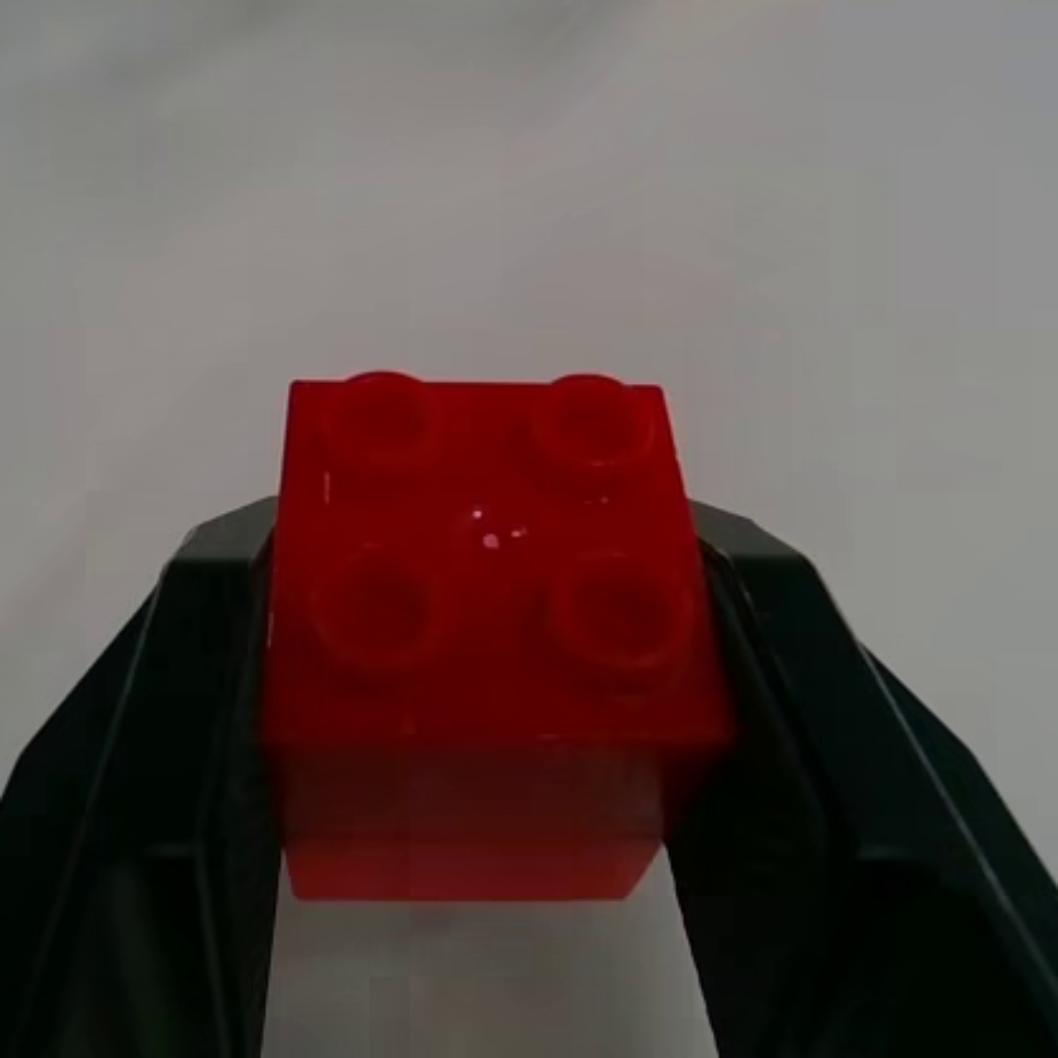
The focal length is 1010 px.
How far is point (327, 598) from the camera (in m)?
0.07
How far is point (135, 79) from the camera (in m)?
0.22
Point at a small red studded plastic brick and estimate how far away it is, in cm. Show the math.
Location: (477, 628)
Edge pixels: (269, 636), (709, 636)
Apparent span = 709 − 269 = 440 px
True span ≈ 3.1 cm
Distance = focal length × true span / apparent span = 1010 × 3.1 / 440 = 7.1 cm
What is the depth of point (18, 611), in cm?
14.1
